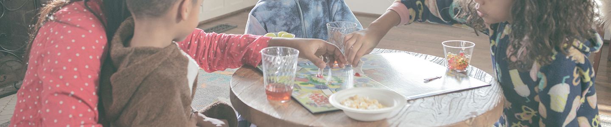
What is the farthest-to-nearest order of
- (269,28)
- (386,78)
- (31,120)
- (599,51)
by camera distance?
(599,51) > (269,28) > (386,78) > (31,120)

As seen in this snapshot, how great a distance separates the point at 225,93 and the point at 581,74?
6.99 feet

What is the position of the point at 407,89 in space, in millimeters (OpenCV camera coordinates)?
(254, 64, 1363)

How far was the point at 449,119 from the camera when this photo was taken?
1135 mm

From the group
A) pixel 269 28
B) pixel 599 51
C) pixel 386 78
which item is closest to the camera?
pixel 386 78

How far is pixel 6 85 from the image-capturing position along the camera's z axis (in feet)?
10.6

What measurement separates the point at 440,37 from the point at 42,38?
4.22 m

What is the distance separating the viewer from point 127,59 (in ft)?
3.50

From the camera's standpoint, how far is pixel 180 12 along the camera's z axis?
1.14 metres

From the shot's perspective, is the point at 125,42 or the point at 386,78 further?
the point at 386,78

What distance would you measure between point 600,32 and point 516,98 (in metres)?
1.97

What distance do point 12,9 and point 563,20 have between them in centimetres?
309

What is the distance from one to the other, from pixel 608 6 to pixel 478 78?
1869mm

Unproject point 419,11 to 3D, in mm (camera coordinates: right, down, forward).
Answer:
(367, -168, 1751)

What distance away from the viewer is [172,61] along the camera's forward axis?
112 cm

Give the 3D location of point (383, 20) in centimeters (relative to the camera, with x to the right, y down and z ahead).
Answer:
(24, -13, 169)

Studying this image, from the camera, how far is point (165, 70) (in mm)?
1087

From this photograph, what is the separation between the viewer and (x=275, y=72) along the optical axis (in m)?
1.21

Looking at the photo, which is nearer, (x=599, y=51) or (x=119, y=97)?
(x=119, y=97)

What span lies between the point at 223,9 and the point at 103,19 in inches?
185

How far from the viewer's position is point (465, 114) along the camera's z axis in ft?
3.85

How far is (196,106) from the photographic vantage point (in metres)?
2.89

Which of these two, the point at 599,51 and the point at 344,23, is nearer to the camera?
the point at 344,23
